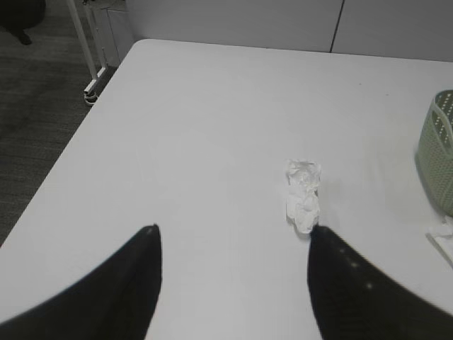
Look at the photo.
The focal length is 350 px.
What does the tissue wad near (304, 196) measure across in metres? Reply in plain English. Around 0.037 metres, I'd say.
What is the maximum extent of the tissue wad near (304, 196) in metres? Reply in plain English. 0.095 metres, roughly.
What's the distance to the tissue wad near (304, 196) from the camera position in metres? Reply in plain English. 0.425 metres, roughly.
